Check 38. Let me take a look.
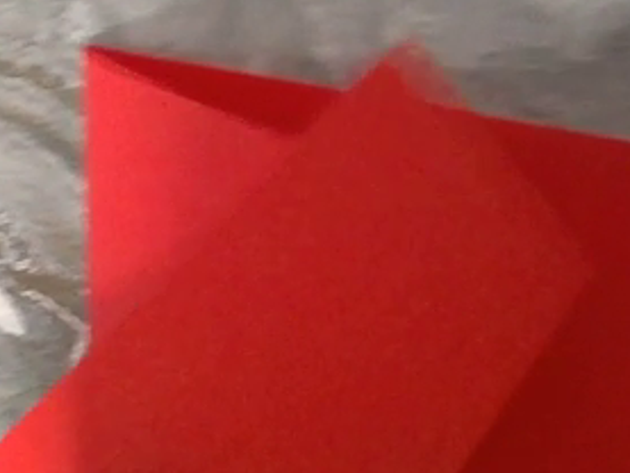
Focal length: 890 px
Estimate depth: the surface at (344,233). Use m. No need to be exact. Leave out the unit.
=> 0.08
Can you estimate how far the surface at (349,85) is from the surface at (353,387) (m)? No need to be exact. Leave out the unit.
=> 0.03
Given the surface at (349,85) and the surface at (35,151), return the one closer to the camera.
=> surface at (349,85)
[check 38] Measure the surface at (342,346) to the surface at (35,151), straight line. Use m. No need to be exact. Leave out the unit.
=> 0.06
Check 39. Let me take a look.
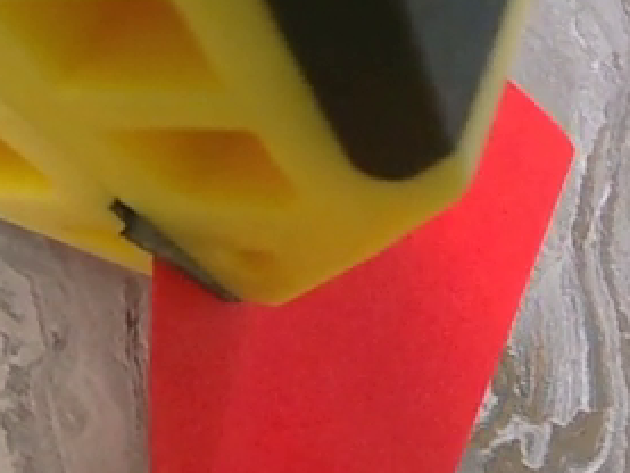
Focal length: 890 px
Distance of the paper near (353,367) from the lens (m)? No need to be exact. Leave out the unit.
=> 0.12
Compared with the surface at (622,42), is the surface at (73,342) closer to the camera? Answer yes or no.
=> yes
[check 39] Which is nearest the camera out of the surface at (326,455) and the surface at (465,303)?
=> surface at (326,455)
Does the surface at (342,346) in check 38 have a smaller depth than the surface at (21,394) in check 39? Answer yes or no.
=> yes
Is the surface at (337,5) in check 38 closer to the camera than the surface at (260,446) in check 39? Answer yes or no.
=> yes
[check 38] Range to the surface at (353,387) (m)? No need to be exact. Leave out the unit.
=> 0.08
